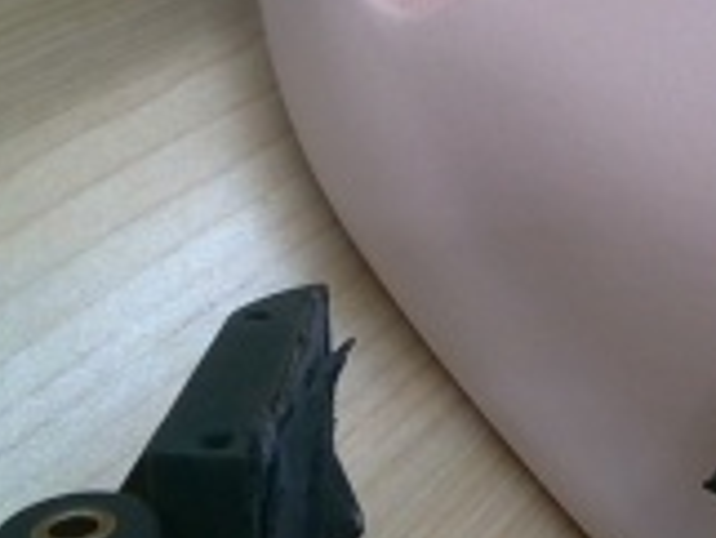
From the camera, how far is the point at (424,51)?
148 mm
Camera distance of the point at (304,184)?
180 mm
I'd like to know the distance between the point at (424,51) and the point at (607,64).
28 mm
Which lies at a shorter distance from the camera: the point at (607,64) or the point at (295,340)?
the point at (295,340)
